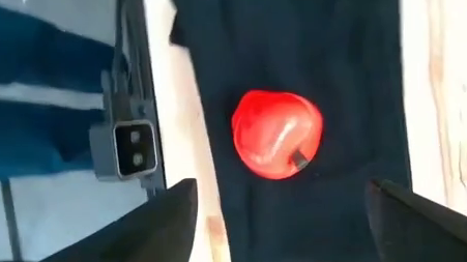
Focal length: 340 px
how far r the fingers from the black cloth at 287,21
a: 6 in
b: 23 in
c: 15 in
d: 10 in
a
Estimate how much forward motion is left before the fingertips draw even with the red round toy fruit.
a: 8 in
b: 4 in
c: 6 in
b
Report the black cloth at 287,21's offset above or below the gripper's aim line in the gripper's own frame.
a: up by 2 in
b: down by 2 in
a
